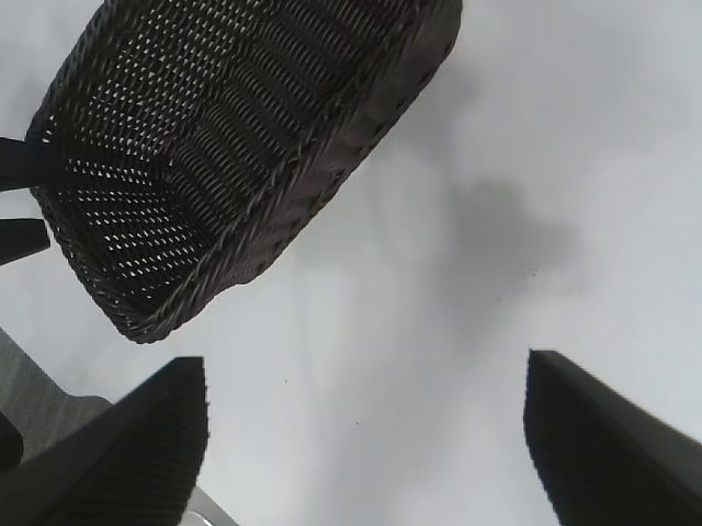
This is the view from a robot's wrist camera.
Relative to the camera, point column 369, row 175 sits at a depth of 36.5 centimetres.
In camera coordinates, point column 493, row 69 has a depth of 33.2 centimetres.
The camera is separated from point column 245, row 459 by 39.0 centimetres.
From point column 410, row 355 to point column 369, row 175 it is 11.8 centimetres.
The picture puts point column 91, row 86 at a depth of 36.6 centimetres.
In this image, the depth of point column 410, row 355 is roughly 33.9 centimetres.
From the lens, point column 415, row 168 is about 35.0 centimetres away.
